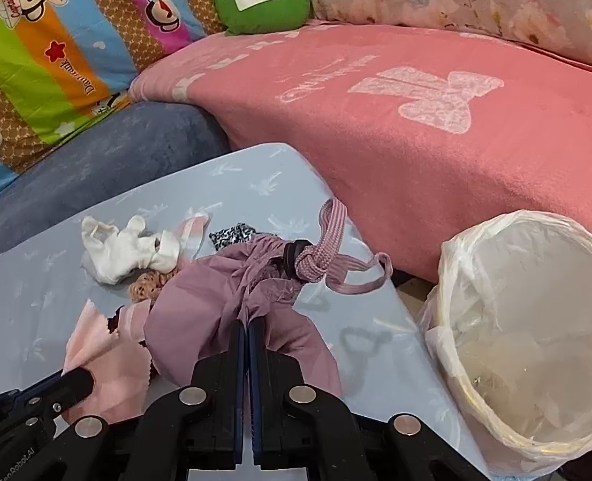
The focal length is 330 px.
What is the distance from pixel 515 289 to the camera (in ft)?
1.156

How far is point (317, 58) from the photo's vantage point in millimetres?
680

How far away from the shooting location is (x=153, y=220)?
0.417m

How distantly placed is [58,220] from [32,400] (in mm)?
589

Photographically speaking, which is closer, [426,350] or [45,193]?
[426,350]

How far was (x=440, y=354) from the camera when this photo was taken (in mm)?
221

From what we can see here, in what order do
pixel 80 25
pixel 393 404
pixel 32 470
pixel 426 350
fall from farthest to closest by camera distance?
pixel 80 25
pixel 426 350
pixel 393 404
pixel 32 470

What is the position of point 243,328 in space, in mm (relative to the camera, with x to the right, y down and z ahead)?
(-19, 33, 118)

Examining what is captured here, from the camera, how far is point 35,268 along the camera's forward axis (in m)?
0.399

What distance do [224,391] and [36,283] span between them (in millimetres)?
460

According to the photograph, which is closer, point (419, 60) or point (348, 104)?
point (348, 104)

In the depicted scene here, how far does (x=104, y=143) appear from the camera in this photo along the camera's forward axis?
0.735 meters

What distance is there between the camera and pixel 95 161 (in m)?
0.661

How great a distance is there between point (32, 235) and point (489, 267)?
77.5 cm

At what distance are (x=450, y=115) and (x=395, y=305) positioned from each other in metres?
0.294

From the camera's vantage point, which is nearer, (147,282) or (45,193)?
(147,282)

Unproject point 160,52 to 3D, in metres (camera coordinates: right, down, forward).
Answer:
(-0.436, -0.651, 0.928)

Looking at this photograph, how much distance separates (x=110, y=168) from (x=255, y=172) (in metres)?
0.404

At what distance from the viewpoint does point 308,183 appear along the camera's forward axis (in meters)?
0.420

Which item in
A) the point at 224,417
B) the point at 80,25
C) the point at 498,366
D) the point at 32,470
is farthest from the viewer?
the point at 80,25

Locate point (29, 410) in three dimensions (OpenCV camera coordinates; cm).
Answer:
(-12.3, 8.1, 10.3)

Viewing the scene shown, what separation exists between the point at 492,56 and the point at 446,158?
468mm

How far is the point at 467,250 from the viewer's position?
283 mm
